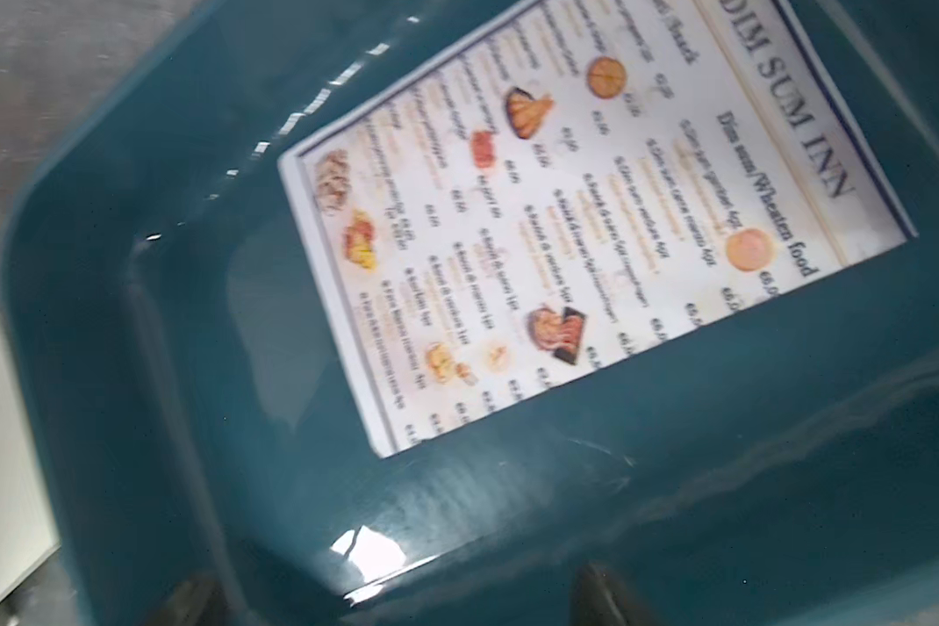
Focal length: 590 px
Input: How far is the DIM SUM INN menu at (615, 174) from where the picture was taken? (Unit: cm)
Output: 22.3 centimeters
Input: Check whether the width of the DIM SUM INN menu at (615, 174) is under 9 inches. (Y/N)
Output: Y
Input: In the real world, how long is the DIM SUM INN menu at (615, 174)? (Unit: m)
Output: 0.207 meters
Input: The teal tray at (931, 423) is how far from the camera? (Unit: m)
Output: 0.181 meters
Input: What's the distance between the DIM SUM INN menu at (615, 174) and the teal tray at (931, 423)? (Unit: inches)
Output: 4.7 inches
